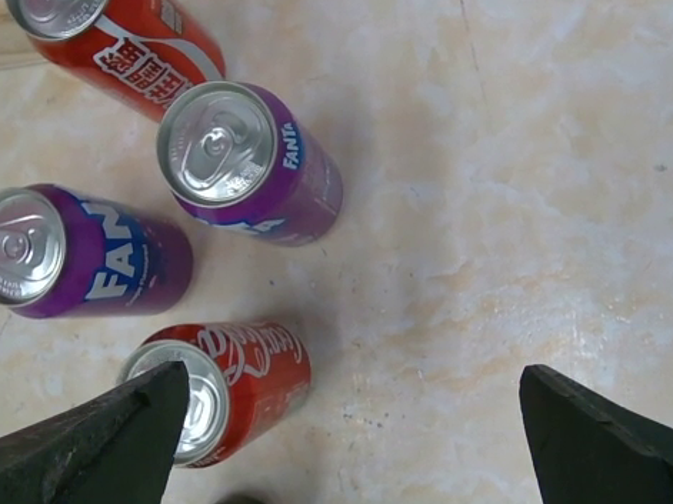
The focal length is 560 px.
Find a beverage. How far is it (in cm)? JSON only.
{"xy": [90, 7], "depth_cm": 24.4}
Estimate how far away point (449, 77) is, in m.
0.332
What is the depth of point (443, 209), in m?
0.331
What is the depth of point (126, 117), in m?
0.365
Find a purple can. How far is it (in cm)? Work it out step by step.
Location: (49, 250)
Opposite edges: (77, 193), (77, 314)
Size in the image = 314 - 193 = 121 px
Physical size ≈ 5.7 cm
Depth = focal length × physical size / size in the image = 560 × 5.7 / 121 = 26.4 cm
